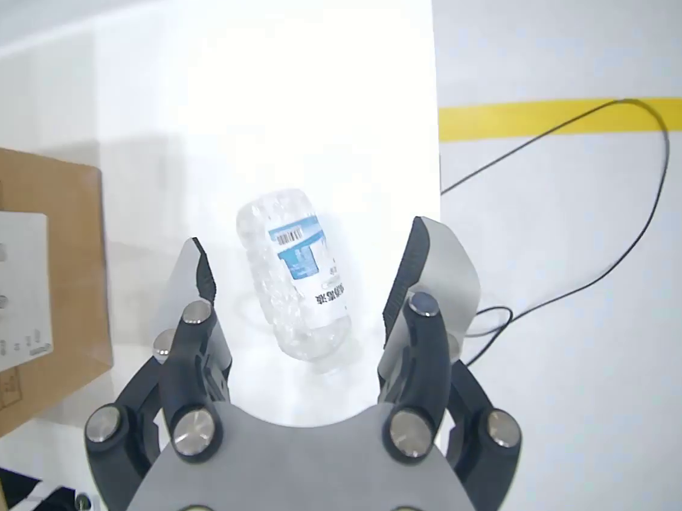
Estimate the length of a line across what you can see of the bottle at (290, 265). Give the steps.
Actual span ≈ 14.5 cm
Endpoints: (264, 194), (324, 355)
Span in the image = √((324 - 264)² + (355 - 194)²) = 172 px
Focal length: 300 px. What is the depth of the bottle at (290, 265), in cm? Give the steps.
Distance from the camera = focal length · actual span / span in the image = 300 · 14.5 / 172 = 25.3 cm
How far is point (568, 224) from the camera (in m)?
0.785
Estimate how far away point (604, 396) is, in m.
0.794
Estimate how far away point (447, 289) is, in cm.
8.9
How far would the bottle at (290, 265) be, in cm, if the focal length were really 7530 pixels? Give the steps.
Distance from the camera = focal length · actual span / span in the image = 7530 · 14.5 / 172 = 634.8 cm
